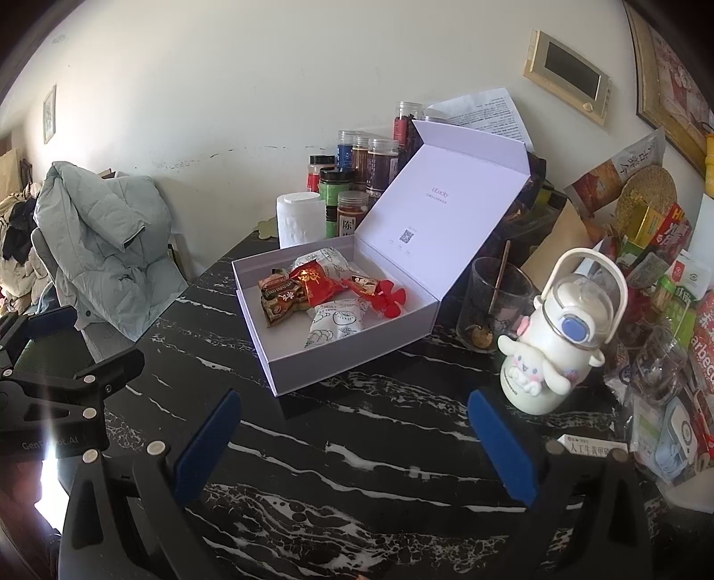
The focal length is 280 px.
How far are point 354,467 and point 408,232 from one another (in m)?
0.328

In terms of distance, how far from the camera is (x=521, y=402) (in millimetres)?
260

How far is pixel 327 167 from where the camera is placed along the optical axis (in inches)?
20.81

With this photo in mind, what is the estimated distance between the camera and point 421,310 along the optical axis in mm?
331

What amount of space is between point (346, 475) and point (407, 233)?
33.7 centimetres

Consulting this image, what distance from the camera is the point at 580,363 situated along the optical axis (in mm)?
195

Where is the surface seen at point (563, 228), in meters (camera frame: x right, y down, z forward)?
(0.362, -0.139, 0.359)

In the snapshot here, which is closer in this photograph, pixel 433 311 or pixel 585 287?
pixel 585 287

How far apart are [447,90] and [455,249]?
41.5 centimetres

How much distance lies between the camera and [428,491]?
210mm

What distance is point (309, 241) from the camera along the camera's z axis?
0.453m

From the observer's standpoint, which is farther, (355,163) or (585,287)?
(355,163)

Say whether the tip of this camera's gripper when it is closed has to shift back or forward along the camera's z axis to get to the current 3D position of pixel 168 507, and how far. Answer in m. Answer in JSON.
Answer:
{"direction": "back", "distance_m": 0.087}

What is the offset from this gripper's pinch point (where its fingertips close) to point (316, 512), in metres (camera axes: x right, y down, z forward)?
(-0.035, 0.143, 0.062)

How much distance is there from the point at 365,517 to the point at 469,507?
0.326 feet

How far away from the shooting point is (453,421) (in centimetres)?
27.0

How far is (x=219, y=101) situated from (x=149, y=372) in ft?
2.362

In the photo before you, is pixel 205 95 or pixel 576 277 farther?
pixel 205 95

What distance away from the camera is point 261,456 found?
23.0 centimetres

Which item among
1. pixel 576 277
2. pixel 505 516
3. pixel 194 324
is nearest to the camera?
pixel 505 516

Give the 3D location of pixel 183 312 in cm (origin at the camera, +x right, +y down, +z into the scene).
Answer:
(-27.8, 0.7, 38.4)

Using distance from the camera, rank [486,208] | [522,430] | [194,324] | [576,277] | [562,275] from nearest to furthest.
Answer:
1. [522,430]
2. [576,277]
3. [562,275]
4. [486,208]
5. [194,324]

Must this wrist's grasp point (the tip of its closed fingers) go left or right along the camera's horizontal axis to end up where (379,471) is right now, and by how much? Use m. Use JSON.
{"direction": "right", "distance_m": 0.023}

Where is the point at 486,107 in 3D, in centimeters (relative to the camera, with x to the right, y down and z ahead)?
(28.1, -43.0, 41.7)

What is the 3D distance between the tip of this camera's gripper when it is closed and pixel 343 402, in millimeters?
172

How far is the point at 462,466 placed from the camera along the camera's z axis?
22.8 centimetres

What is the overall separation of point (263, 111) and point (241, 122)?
0.244 ft
